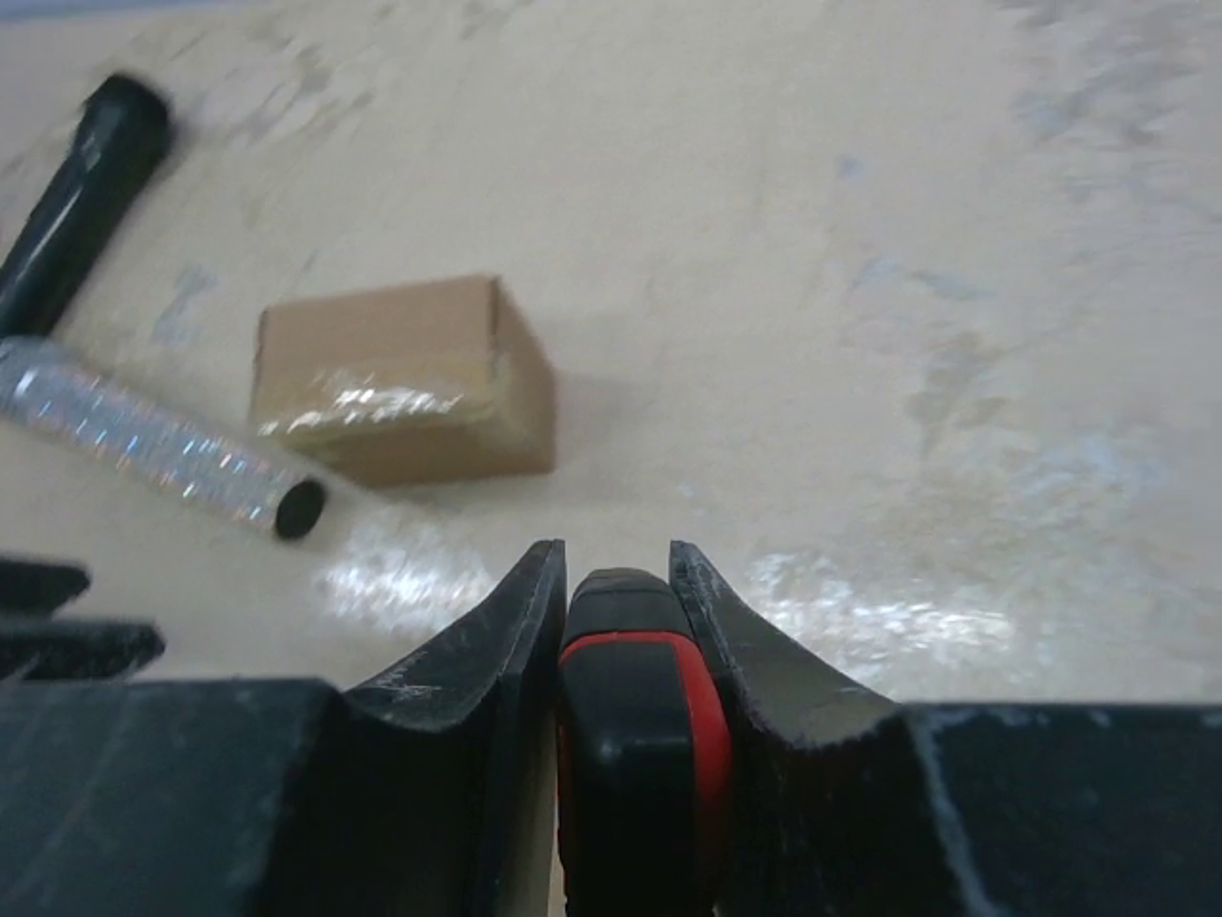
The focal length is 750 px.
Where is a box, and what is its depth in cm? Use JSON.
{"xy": [413, 383], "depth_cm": 31.4}
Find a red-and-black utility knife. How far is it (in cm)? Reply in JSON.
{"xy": [642, 740], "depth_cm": 7.7}
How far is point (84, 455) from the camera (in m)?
0.46
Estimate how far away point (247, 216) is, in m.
0.49
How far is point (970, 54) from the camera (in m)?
0.44
